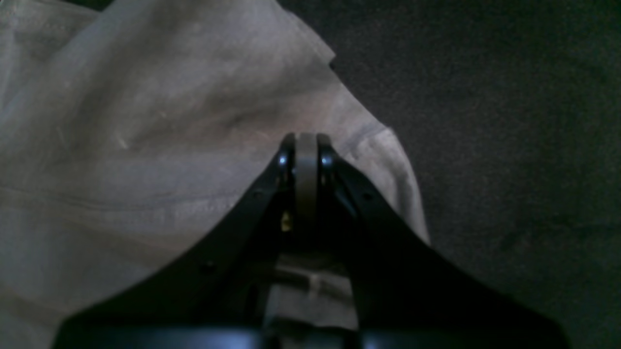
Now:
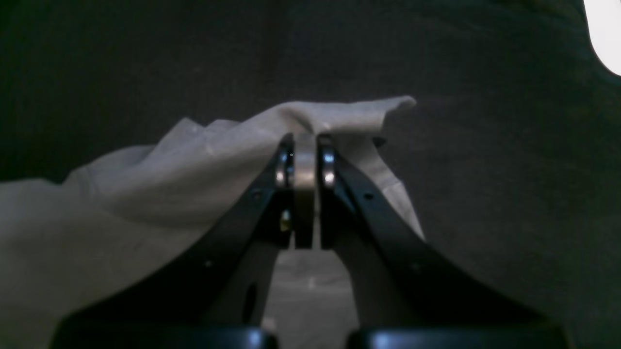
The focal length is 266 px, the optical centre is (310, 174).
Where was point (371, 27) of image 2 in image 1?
out of view
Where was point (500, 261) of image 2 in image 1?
[546, 124]
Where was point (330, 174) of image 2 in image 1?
moved
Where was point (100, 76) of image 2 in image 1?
out of view
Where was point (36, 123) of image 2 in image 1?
out of view
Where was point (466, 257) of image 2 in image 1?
[492, 131]
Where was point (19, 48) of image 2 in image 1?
out of view
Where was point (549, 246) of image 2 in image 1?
[615, 82]
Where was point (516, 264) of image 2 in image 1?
[570, 123]
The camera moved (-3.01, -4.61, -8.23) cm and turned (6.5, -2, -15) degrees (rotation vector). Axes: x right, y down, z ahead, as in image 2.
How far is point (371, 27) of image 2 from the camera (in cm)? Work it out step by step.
Same point in image 1: out of view, so can't triangulate
Estimated depth ~ 21.0 cm
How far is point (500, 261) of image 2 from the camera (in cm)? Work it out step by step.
Same point in image 1: (546, 124)
Lens distortion: small
With the camera's turn undone = (546, 124) rotated by (-6.5, 2, 15) degrees = (564, 219)
Shift in x = 564 - 500 = 64 px
Pixels from centre = 564 - 310 = 254 px
Depth = (focal length * move right - pixels from centre * move ahead) / shift = (266 * (-3.01) - 254 * (-8.23)) / 64 = (-800.66 - (-2090.42)) / 64 = 1289.76 / 64 = 20.2 cm
